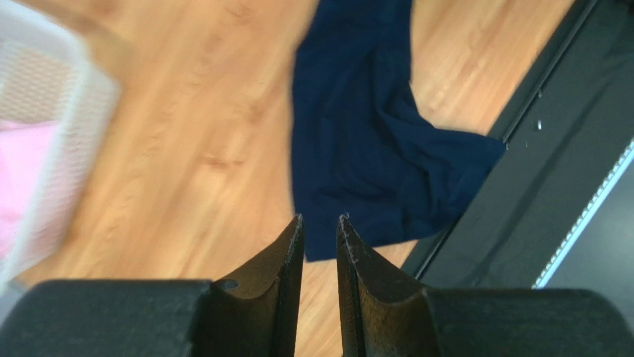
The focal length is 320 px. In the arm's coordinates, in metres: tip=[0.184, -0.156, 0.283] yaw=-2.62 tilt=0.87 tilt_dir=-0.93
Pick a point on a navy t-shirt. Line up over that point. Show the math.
Navy t-shirt: pixel (365, 149)
Where the gripper would land: (350, 193)
Gap right in the picture ≈ 0.018 m
Gap up in the picture ≈ 0.058 m
Picture right, in the arm's axes = (cos(yaw), sin(yaw)) = (cos(-2.62), sin(-2.62)) = (-0.867, -0.498)
Picture up, in the arm's axes = (-sin(yaw), cos(yaw)) = (0.498, -0.867)
Move = gap right × picture right + gap up × picture up = 0.018 × (-0.867, -0.498) + 0.058 × (0.498, -0.867) = (0.013, -0.059) m
New position = tip + move = (0.184, -0.156) + (0.013, -0.059) = (0.197, -0.215) m
Distance to move = √(0.013² + (-0.059)²) = 0.060 m
Already lined up (within 0.02 m)? 0.060 ≥ 0.02, so no
